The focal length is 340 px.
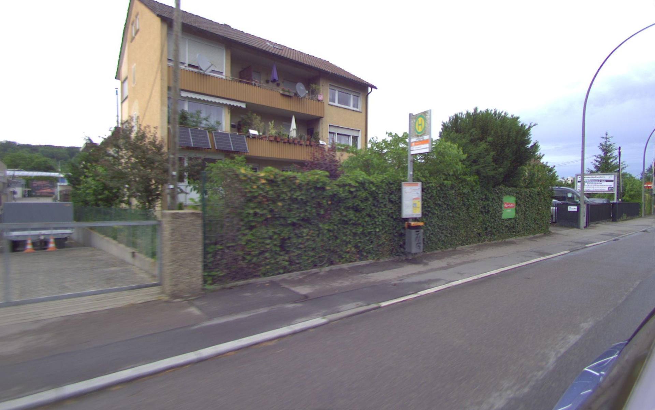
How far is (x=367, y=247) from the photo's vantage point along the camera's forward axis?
25.3ft

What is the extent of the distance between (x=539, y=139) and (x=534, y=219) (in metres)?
3.87

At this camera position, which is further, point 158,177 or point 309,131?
point 309,131

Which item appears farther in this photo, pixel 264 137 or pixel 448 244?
pixel 264 137

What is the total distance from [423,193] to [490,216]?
4.16 metres

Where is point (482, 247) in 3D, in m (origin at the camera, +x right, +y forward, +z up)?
(4.77, 10.14, -1.35)

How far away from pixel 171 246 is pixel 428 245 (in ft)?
21.7

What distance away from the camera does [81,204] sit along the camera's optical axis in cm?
2173

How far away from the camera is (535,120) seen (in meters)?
13.2

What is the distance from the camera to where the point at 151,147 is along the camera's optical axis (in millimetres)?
14139

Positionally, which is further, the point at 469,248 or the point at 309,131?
the point at 309,131

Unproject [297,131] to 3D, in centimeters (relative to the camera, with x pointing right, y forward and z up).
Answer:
(-172, 2236, 445)

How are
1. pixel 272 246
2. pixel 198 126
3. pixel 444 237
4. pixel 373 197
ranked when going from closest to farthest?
1. pixel 272 246
2. pixel 373 197
3. pixel 444 237
4. pixel 198 126

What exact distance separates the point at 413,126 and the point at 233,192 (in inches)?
184

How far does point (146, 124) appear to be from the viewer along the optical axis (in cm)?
1713

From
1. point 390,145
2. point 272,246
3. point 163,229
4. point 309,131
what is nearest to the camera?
point 163,229

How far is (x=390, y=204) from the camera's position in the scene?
8164 millimetres

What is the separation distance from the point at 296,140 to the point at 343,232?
13.5 m

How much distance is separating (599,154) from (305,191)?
1905 inches

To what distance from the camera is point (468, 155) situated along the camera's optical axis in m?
11.1

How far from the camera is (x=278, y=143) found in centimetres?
1937

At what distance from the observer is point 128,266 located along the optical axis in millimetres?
7879

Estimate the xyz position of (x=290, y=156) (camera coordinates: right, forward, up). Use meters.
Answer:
(-1.93, 19.96, 2.53)
